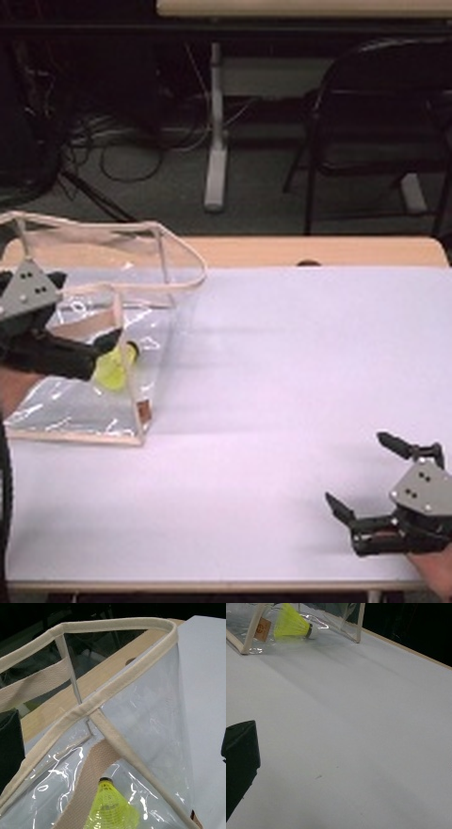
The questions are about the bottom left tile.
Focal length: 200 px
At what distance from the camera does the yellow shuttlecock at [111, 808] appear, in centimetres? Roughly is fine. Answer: It's about 26 cm away.
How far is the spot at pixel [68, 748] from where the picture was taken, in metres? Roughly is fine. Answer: 0.35 m.
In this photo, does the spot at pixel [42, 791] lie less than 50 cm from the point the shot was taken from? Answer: Yes
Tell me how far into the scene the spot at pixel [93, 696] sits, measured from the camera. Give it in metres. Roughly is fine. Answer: Estimated at 0.15 m.
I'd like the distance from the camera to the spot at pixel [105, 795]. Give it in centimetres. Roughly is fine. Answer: That's 26 cm.
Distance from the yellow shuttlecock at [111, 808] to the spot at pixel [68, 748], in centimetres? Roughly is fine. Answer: They're about 13 cm apart.
